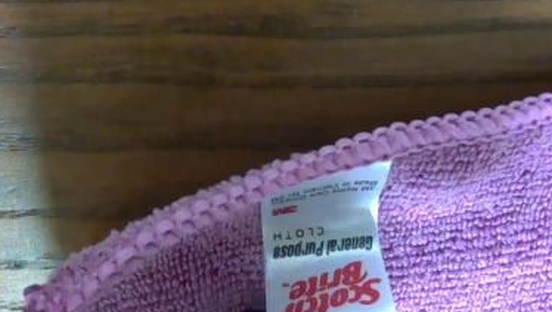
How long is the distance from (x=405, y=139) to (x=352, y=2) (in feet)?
0.079

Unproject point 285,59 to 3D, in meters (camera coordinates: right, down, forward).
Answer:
(0.002, -0.016, 0.079)

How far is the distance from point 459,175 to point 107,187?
0.204ft

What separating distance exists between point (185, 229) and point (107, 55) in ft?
0.101

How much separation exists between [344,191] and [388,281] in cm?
2.2

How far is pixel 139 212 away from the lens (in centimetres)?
8.5

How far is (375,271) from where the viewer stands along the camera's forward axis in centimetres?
8.3

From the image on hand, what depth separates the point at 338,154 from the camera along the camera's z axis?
0.080 metres

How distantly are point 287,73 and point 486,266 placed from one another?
54 millimetres

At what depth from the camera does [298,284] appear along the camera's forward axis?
8.1 centimetres

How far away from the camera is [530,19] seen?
82mm

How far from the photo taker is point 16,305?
88 mm

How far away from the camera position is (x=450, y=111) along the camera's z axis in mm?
86

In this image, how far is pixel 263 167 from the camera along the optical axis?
0.082 metres

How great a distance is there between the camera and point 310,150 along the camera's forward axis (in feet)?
0.280

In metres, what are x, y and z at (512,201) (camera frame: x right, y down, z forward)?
(0.044, 0.009, 0.089)

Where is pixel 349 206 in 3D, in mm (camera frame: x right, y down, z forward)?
(13, 9, 83)

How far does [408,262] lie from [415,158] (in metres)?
0.021
